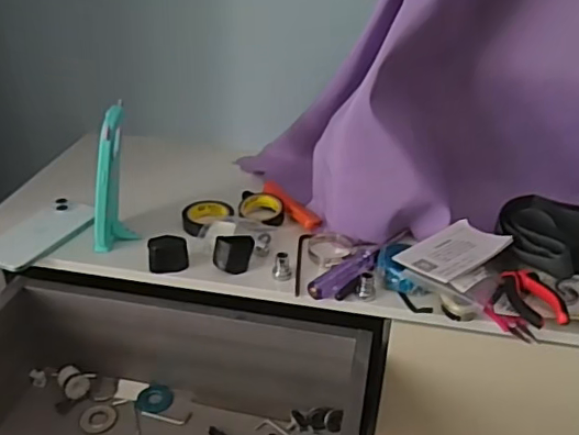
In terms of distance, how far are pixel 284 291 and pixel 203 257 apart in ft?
0.33

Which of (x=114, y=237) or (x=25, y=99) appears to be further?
(x=25, y=99)

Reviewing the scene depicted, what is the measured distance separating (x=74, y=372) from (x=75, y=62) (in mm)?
504

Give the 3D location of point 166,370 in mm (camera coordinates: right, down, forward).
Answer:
(-162, 203, 798)

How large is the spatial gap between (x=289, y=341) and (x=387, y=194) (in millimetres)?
205

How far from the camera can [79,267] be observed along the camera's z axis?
27.78 inches

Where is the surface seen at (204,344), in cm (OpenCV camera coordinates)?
(-10.6, 16.0, 76.3)

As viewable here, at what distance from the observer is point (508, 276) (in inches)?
25.92

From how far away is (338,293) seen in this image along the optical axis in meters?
0.65

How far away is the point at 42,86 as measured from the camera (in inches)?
39.18

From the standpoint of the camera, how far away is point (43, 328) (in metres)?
0.78

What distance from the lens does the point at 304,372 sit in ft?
2.38

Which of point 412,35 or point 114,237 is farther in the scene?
point 114,237

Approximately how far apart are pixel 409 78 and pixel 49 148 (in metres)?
0.63

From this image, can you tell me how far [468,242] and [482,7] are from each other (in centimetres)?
25.7

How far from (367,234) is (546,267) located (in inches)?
8.18

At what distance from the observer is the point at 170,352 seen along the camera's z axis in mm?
785

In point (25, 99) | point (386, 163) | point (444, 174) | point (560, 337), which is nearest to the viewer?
point (560, 337)

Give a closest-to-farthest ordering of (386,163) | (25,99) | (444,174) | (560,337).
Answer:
(560,337) → (386,163) → (444,174) → (25,99)

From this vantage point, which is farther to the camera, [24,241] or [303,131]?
[303,131]

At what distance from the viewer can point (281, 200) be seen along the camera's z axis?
30.99 inches

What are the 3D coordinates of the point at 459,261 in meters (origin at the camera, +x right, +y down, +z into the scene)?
(0.183, 0.048, 0.653)

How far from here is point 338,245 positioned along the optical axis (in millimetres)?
745
